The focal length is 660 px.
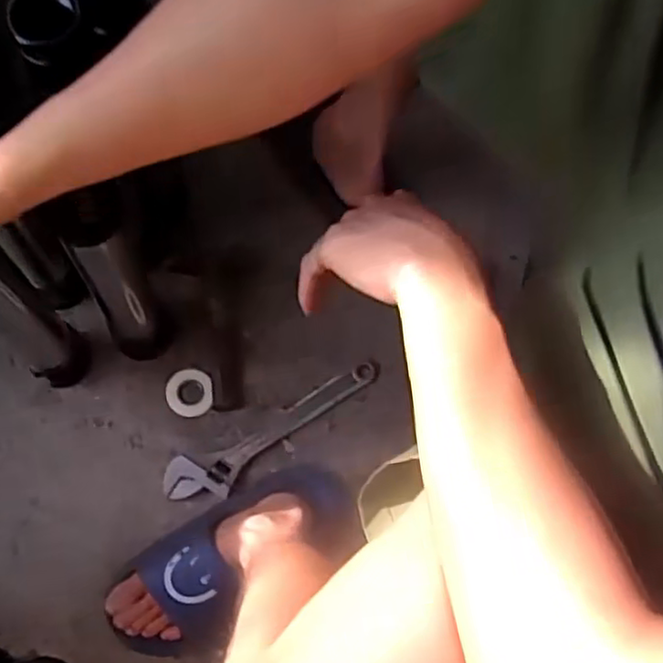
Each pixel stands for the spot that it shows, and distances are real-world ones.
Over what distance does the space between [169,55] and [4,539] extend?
0.605 meters

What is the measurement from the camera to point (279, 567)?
1.494 ft

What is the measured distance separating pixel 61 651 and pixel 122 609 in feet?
0.318

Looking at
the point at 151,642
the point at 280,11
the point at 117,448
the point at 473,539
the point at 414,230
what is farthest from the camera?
the point at 117,448

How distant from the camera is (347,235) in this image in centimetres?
44.5

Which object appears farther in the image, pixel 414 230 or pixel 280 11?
pixel 414 230

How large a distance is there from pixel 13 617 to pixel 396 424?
0.512 m

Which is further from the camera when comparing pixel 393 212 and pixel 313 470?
pixel 313 470

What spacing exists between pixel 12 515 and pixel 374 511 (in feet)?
1.545

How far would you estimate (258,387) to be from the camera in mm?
812

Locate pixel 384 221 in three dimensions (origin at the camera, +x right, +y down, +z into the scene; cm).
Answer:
(3.1, -6.6, 43.9)

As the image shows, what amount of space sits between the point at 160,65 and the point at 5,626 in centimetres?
64.0

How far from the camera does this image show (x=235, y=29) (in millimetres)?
352

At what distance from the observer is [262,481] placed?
77.0 cm

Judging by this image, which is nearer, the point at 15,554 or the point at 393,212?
the point at 393,212

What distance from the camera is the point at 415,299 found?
386mm

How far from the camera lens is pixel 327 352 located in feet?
2.751

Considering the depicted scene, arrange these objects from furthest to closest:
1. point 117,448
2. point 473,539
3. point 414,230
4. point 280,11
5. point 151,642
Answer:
point 117,448 > point 151,642 > point 414,230 > point 280,11 > point 473,539

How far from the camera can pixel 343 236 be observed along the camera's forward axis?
445 mm

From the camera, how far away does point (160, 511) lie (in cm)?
75.1

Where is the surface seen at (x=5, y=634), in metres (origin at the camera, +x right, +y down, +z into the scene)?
(-0.375, 0.346, 0.685)

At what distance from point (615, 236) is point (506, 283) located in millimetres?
457

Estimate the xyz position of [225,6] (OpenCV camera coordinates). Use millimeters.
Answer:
(-54, -155, 350)
